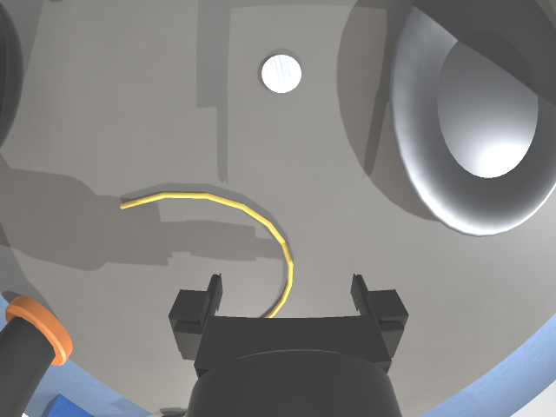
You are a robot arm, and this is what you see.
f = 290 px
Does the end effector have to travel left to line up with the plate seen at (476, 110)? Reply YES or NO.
NO

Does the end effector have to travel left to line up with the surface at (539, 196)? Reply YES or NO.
NO

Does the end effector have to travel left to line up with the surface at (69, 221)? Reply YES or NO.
YES

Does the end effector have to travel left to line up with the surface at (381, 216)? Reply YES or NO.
NO

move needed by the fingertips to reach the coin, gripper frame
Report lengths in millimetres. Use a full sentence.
The end effector reaches the coin with its fingertips after moving 3 mm left, 117 mm up and 28 mm forward.

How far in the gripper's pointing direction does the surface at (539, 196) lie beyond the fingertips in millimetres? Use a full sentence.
The gripper's remaining advance to be level with the surface at (539, 196) is 18 mm.

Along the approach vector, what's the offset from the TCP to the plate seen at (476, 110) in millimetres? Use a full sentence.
In the gripper's forward direction, the gap from the tips to the plate seen at (476, 110) measures 29 mm.

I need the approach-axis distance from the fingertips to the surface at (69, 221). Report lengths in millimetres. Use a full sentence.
The forward distance from the fingertips along the gripper's axis to the surface at (69, 221) is 26 mm.

